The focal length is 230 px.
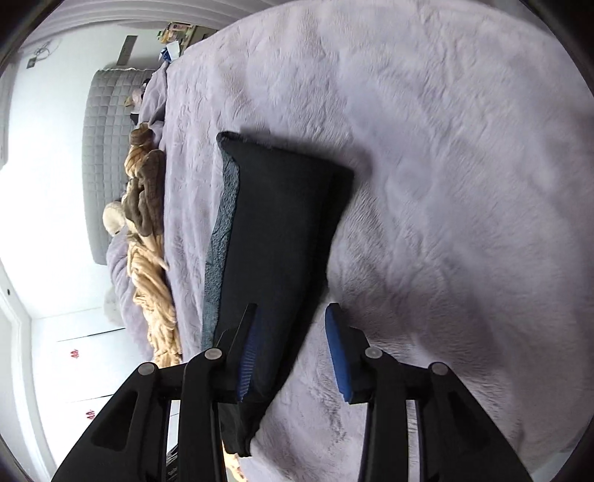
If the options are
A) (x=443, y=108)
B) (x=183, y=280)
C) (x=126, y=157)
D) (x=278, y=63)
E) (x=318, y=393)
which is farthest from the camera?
(x=126, y=157)

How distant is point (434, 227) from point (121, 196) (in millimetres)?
1931

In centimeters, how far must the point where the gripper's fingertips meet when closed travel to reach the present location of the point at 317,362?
6.6

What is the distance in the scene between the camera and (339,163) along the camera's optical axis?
12.2cm

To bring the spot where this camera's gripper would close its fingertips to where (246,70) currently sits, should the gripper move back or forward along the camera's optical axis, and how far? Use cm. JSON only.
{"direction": "forward", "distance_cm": 4.3}

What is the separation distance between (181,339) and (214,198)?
593mm

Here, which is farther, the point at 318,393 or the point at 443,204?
the point at 318,393

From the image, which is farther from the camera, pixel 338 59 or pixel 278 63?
pixel 278 63

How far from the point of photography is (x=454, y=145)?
71 millimetres

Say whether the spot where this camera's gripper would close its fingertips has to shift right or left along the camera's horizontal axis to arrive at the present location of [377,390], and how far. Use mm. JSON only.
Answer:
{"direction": "right", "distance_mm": 26}

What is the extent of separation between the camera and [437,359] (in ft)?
0.296

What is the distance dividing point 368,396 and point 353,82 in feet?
0.494

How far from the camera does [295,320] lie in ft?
0.544

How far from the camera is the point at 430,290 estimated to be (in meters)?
0.094

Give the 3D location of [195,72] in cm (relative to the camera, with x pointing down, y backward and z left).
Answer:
(-30.6, -27.5, 16.6)

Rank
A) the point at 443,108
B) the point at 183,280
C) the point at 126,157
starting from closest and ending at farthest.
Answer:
the point at 443,108 → the point at 183,280 → the point at 126,157

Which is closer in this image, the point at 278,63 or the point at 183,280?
the point at 278,63

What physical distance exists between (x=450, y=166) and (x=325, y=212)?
0.075 meters

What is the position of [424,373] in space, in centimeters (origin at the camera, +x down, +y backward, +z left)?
(4.7, -6.8, -5.1)

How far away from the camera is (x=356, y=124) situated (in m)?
0.107

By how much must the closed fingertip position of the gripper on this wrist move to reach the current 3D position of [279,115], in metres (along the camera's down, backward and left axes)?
(-0.141, -0.023, 0.011)

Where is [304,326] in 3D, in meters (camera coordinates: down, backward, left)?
(0.058, -0.169, -0.010)

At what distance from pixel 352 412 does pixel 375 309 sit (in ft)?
0.307

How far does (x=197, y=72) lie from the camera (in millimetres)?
268

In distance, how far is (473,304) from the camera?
0.077 m

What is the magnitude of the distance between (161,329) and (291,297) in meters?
0.957

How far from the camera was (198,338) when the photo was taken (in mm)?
423
